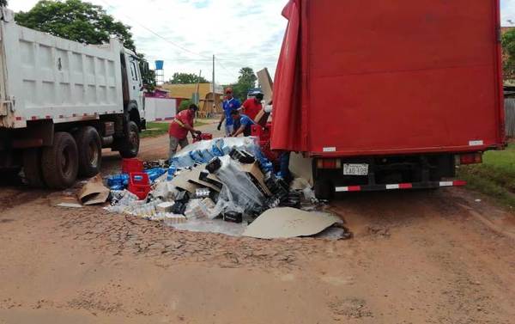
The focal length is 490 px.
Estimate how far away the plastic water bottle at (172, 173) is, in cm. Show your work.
Endpoints: (174, 165), (167, 180)
True size ≈ 25.8 cm
Size in pixels = √((174 − 167)² + (180 − 165)²) = 17 px
Distance = focal length × true size ÷ size in pixels = 490 × 25.8 ÷ 17 = 743.6 cm
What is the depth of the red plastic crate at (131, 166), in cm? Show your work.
Endpoints: (121, 166), (144, 166)
True size ≈ 39.9 cm
Size in pixels = 144 − 121 = 23 px
Distance = focal length × true size ÷ size in pixels = 490 × 39.9 ÷ 23 = 850.0 cm
